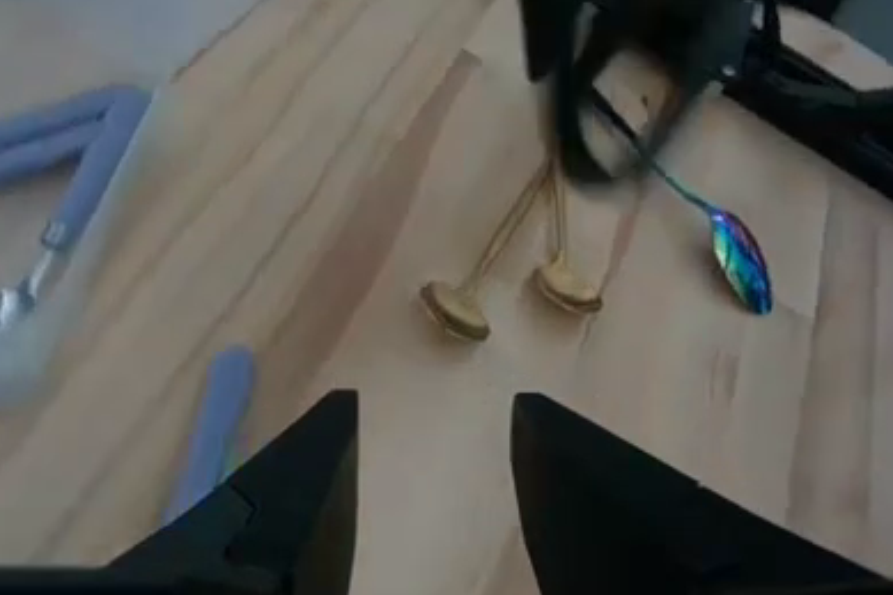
Q: If I tell the robot to shift its gripper leftward in the camera frame, will that help it reach the pale blue handle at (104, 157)?
A: yes
Q: Which way should the pale blue handle slide to reach the farther side edge of the photo, left or right?
A: right
